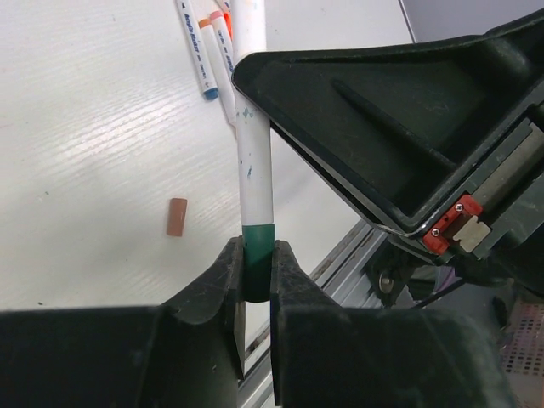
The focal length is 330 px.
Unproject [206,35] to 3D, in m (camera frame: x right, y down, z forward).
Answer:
(-0.061, -0.156, 0.297)

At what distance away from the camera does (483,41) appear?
0.337ft

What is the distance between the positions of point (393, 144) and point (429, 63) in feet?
0.101

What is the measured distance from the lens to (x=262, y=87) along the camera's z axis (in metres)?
0.116

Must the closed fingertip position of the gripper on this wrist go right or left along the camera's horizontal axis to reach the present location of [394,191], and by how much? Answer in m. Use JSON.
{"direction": "right", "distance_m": 0.046}

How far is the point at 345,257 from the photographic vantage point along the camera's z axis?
39.7 cm

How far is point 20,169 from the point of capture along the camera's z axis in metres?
0.209

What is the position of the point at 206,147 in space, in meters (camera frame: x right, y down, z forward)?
(-0.059, -0.054, 0.292)

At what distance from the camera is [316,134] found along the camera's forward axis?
11.4cm

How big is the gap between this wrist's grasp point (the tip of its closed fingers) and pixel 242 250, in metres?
0.025

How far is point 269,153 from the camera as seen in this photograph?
12.5 centimetres

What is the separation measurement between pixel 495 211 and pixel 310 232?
265mm

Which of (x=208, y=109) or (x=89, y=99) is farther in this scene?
(x=208, y=109)

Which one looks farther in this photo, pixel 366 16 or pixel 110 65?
pixel 366 16

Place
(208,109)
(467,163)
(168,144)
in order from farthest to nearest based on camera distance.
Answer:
(208,109), (168,144), (467,163)

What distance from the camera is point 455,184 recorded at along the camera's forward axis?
4.02 inches

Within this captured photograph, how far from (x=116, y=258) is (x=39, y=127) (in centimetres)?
10.1

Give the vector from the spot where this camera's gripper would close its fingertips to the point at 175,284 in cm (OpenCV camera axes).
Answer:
(-7.4, 4.4, 11.7)

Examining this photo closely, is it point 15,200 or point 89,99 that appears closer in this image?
point 15,200

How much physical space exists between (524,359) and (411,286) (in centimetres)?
30.6

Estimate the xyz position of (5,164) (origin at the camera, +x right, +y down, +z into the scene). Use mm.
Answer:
(-167, -28, 204)

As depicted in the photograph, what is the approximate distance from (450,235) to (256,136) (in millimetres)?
72

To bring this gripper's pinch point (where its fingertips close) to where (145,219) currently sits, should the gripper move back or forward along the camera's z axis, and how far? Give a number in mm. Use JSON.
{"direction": "forward", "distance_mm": 106}

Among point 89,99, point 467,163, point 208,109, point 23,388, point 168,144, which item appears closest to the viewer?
point 23,388

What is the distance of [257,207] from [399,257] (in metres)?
0.373

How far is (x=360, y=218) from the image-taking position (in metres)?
0.420

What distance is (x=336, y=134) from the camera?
0.373 ft
